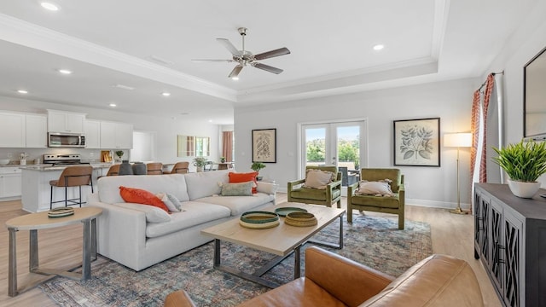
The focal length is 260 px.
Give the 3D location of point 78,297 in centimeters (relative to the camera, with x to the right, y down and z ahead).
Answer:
(-151, 112, 201)

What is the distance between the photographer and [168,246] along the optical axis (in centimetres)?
262

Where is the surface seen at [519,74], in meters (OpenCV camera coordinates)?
(2.76, -0.88, 2.89)

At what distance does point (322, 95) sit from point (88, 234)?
5.30m

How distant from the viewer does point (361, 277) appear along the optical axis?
3.93 feet

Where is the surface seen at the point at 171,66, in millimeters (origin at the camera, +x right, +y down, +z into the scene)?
(-1895, -1623, 4848)

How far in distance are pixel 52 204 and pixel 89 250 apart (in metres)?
3.64

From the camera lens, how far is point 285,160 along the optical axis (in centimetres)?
699

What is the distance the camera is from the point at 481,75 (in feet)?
15.1

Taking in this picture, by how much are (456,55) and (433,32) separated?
1.92ft

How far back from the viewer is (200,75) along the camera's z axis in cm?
541

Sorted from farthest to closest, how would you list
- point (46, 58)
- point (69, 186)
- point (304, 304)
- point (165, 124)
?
point (165, 124) > point (69, 186) > point (46, 58) > point (304, 304)

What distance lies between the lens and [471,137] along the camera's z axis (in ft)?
14.9

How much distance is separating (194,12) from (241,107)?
15.1 feet

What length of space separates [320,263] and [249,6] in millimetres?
2790

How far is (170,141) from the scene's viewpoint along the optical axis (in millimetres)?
10156

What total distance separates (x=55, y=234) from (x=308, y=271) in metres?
3.75

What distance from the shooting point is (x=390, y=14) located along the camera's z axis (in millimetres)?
3107

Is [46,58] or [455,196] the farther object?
[455,196]

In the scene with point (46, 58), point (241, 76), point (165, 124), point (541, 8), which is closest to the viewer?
point (541, 8)

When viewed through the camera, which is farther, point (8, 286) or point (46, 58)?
point (46, 58)

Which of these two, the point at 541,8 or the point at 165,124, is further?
the point at 165,124

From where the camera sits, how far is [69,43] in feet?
12.0
